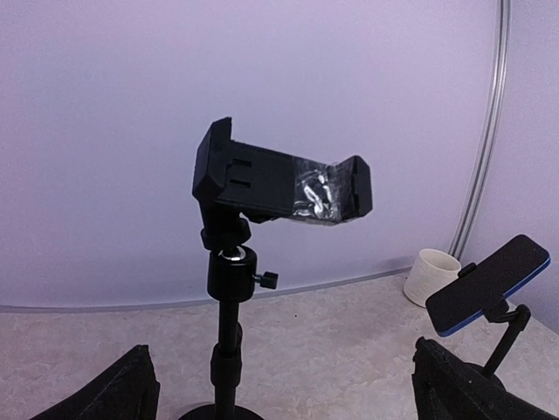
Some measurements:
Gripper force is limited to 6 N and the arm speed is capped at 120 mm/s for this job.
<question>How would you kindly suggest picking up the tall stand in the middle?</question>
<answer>Grip its pole gently and keep it upright.</answer>
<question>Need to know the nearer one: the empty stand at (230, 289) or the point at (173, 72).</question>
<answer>the empty stand at (230, 289)</answer>
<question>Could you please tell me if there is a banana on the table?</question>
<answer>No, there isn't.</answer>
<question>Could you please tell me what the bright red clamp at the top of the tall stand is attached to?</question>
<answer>The clamp is actually black, and it is attached to the top of the stand's upright pole.</answer>
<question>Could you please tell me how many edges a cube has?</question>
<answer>A cube has twelve edges.</answer>
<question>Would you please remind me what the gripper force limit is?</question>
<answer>The gripper force is limited to 6 N.</answer>
